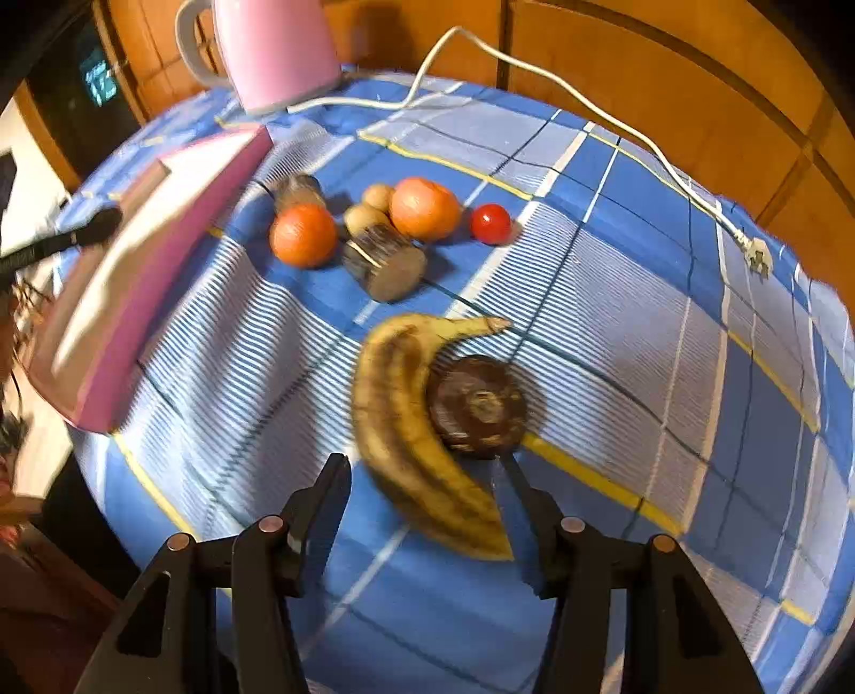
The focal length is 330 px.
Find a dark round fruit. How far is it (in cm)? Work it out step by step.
Pixel: (476, 403)
Edges: (435, 429), (518, 387)
Apparent size = sqrt((518 - 435)^2 + (429 - 387)^2) = 93 px
True size: about 3.9 cm
Distance from the camera = focal length * true size / apparent size = 330 * 3.9 / 93 = 13.8 cm
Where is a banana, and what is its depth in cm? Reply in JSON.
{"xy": [411, 466], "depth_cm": 11.6}
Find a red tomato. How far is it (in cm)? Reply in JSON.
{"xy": [491, 220], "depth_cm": 17.4}
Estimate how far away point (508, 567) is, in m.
0.12
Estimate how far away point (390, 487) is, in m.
0.12
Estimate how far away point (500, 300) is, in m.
0.17
